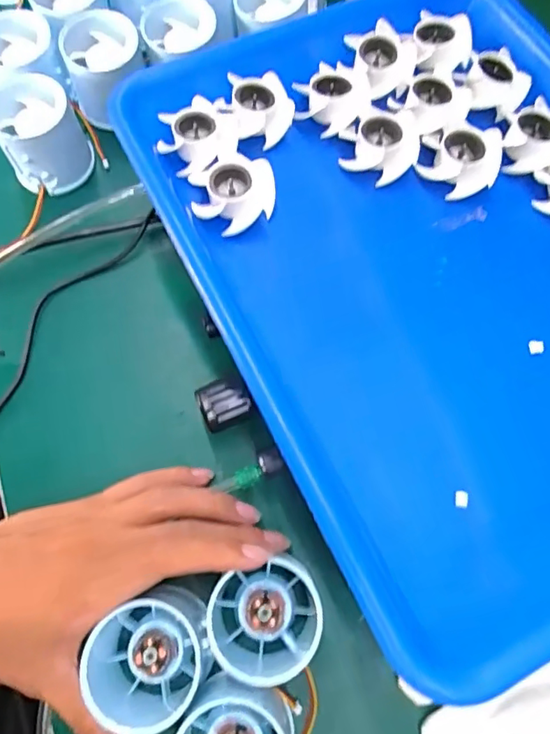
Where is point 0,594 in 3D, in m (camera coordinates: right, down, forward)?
(-0.124, 0.103, 0.229)

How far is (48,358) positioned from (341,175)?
211 millimetres

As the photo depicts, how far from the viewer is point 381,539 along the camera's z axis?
0.720 feet

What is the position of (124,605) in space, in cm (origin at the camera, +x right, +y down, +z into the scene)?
(-6.7, 10.6, 22.4)

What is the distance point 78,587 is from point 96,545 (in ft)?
0.066

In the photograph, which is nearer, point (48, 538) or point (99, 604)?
point (99, 604)

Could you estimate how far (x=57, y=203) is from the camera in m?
0.364

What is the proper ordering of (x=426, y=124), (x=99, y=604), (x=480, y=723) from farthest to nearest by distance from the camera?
1. (x=426, y=124)
2. (x=480, y=723)
3. (x=99, y=604)

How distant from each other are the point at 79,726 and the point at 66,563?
6.8 centimetres

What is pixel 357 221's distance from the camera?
28.0cm

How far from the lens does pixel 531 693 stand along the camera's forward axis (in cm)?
25.2

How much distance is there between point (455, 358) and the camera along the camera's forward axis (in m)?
0.262

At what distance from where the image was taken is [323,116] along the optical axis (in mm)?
286

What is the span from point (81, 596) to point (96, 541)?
2.6 centimetres

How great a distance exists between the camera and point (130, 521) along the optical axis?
9.82 inches

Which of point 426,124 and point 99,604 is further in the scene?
point 426,124

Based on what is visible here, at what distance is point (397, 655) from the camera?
0.612 ft

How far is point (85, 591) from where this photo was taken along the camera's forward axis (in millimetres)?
220

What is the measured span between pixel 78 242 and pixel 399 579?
279mm

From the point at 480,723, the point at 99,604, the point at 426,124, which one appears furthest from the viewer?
the point at 426,124

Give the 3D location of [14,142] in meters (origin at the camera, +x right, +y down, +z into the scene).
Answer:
(-0.160, -0.138, 0.310)

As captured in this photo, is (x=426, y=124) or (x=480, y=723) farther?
(x=426, y=124)

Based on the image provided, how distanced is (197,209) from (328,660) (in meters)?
0.249
